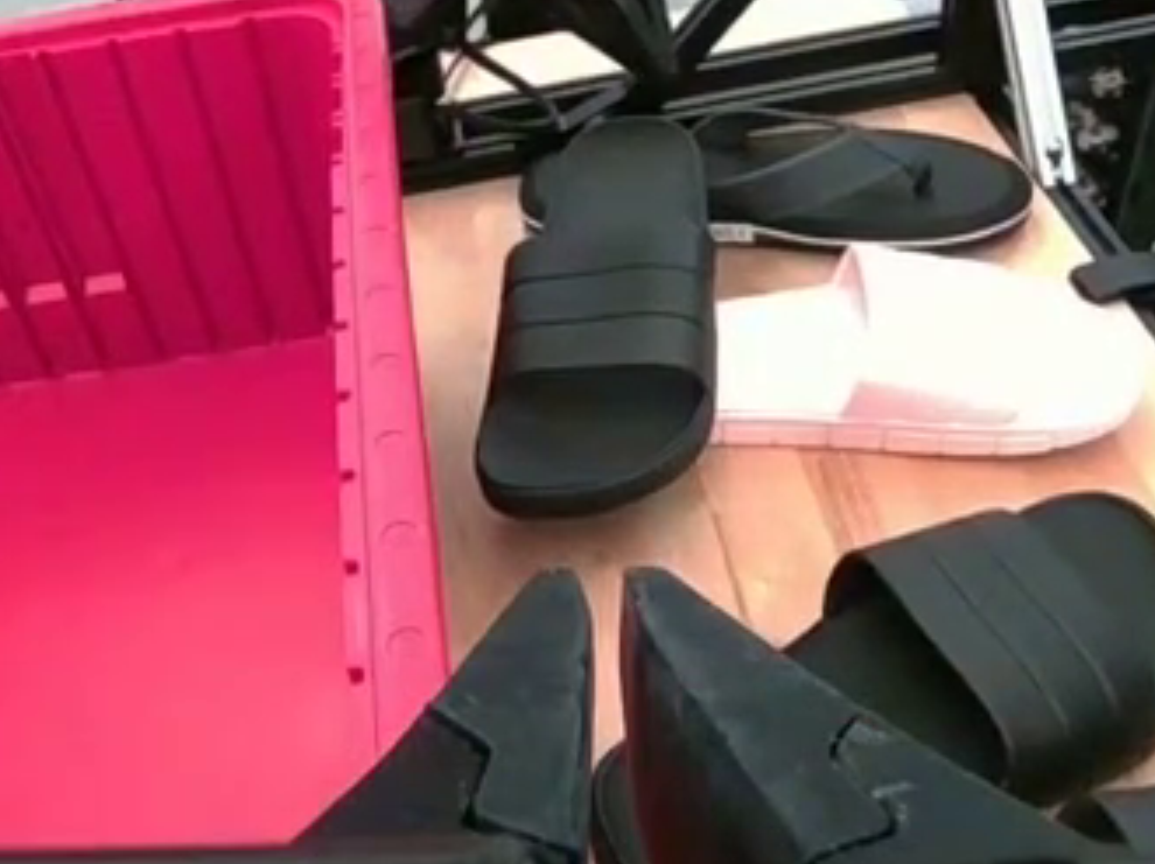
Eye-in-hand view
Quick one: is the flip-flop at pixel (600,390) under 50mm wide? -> no
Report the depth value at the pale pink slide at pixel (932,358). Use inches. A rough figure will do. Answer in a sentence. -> Looking through the camera, the pale pink slide at pixel (932,358) is about 20in away.
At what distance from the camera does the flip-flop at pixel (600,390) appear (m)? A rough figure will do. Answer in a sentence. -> The estimated depth of the flip-flop at pixel (600,390) from the camera is 0.51m.
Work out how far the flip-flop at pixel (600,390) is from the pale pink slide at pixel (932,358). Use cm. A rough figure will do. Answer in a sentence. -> The segment joining the flip-flop at pixel (600,390) and the pale pink slide at pixel (932,358) has a length of 15cm.
